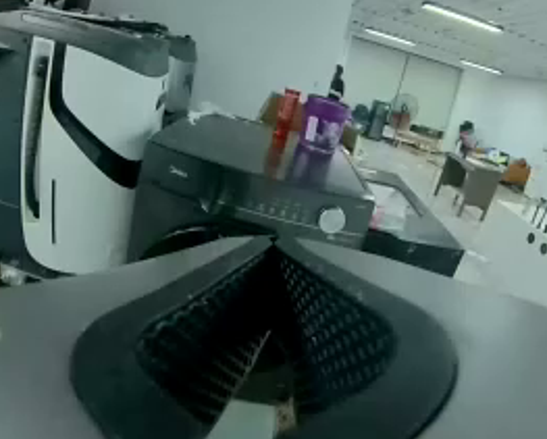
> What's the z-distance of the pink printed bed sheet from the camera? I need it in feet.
No pink printed bed sheet visible.
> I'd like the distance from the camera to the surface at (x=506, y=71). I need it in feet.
16.5 feet.
